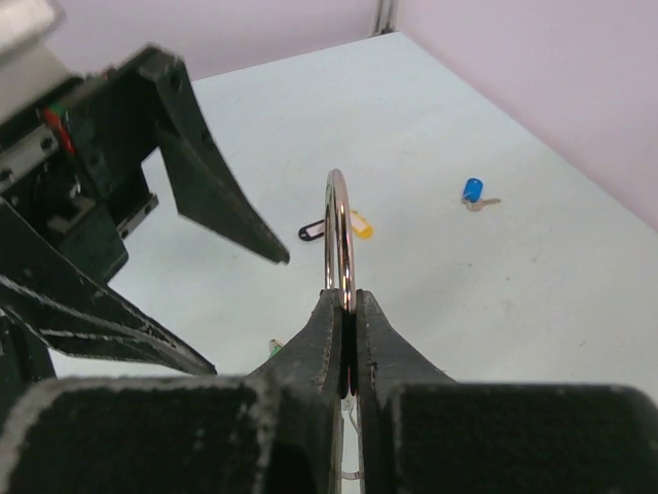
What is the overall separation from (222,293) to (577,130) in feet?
1.796

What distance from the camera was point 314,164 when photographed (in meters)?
0.606

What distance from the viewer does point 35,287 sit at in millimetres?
168

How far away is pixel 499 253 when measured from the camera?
53.4 centimetres

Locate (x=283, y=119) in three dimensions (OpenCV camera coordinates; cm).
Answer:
(-6.6, -18.7, 65.8)

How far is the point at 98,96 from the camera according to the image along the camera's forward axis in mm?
189

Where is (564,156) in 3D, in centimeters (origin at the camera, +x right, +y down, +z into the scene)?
(36.4, -13.8, 65.9)

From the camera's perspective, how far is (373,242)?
1.744 ft

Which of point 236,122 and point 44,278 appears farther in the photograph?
point 236,122

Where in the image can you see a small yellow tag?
[357, 224]

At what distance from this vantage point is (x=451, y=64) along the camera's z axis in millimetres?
784

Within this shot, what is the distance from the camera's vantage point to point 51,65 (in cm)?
18.3

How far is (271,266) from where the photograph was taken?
50.0 cm

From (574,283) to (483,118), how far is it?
1.038 ft

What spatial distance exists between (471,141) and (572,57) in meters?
0.173

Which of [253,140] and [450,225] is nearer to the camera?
[450,225]

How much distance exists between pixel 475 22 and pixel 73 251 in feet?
2.346

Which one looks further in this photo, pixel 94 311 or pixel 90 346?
pixel 90 346
